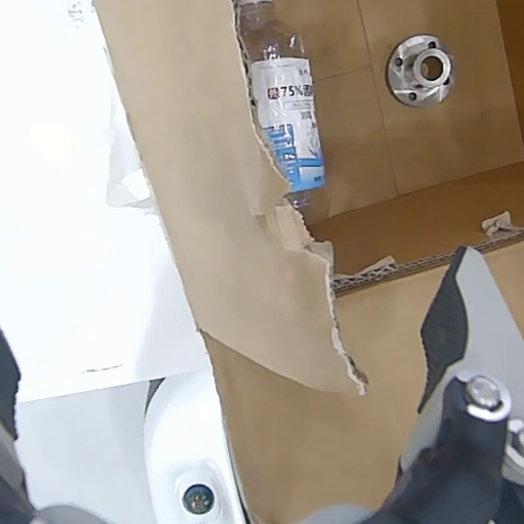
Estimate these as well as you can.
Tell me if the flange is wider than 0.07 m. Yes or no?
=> No.
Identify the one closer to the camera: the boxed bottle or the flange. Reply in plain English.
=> The nearer one is the boxed bottle.
